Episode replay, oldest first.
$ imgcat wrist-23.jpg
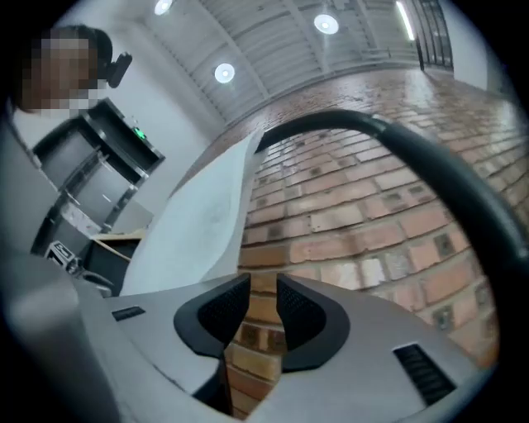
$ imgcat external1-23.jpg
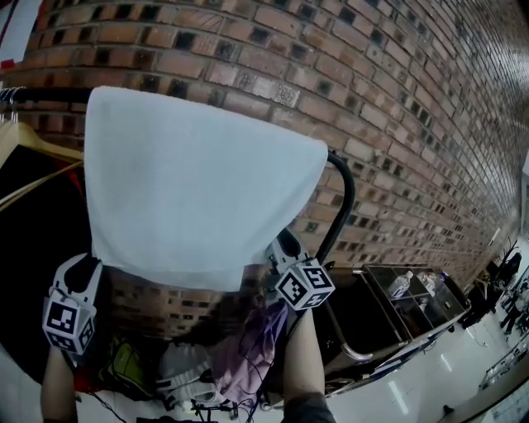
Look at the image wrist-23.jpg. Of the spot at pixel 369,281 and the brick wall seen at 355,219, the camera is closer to the spot at pixel 369,281.
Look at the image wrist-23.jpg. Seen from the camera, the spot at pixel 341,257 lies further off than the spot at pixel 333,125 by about ninety-five millimetres.
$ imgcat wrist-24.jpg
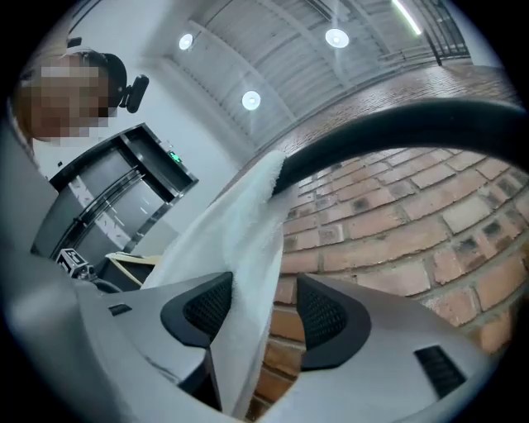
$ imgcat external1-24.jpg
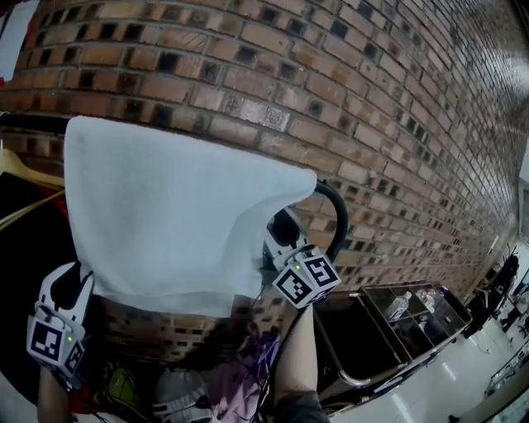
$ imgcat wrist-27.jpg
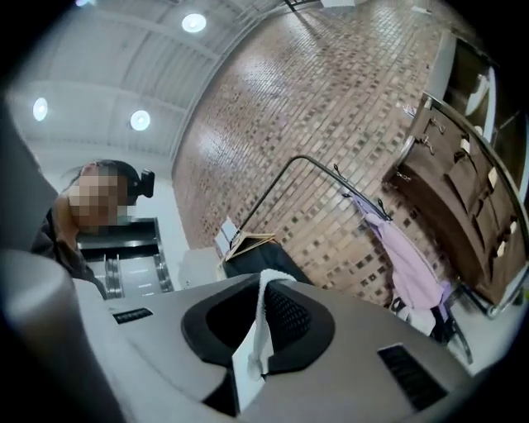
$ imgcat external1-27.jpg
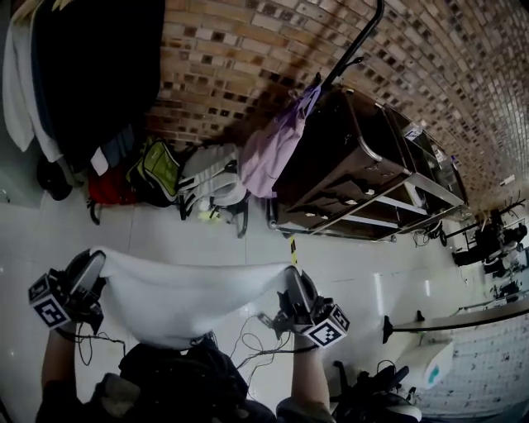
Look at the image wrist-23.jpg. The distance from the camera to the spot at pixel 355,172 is two hundred ninety-eight millimetres.
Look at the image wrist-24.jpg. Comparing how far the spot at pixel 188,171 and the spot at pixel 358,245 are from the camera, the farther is the spot at pixel 188,171.
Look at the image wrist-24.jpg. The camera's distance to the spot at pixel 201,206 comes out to two thousand four hundred seventy-eight millimetres.
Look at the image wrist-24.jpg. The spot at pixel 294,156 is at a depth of ninety-four millimetres.
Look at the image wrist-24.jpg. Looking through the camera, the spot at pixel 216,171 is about three thousand eighty-four millimetres away.
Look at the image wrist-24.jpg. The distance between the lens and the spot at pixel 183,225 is two thousand eighty millimetres.
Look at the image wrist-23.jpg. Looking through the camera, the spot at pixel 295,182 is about four hundred three millimetres away.
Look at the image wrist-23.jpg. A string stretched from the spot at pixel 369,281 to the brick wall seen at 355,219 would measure one hundred twenty-eight millimetres.
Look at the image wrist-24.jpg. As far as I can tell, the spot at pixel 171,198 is two thousand seventy-five millimetres from the camera.
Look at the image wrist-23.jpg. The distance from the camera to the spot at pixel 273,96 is two thousand seven hundred seventy-seven millimetres.
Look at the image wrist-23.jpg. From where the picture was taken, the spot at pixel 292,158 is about four hundred ninety-five millimetres away.
